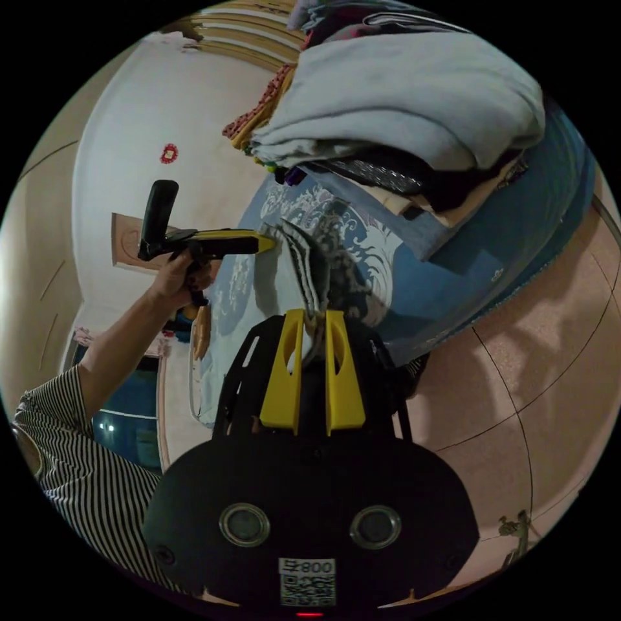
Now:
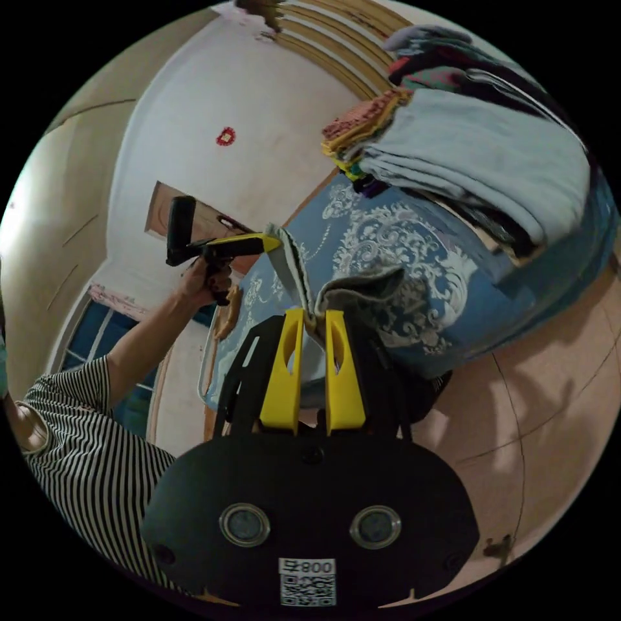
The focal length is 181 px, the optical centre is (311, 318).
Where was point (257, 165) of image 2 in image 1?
[206, 174]
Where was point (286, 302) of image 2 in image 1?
[238, 314]
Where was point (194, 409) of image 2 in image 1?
[200, 427]
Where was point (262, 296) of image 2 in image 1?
[224, 309]
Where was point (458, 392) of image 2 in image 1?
[440, 371]
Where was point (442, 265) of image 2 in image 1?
[361, 247]
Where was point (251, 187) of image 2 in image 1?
[205, 196]
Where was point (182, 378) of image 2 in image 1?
[182, 400]
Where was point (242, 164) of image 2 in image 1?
[191, 176]
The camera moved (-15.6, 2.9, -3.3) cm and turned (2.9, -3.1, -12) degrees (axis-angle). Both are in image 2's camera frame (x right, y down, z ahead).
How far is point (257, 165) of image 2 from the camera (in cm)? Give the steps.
Match in image 1: (206, 174)
Lens distortion: too large to triangulate
Depth by eye ≈ 208.2 cm
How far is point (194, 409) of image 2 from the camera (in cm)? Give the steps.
Match in image 1: (200, 427)
Lens distortion: too large to triangulate
Depth by eye ≈ 284.0 cm
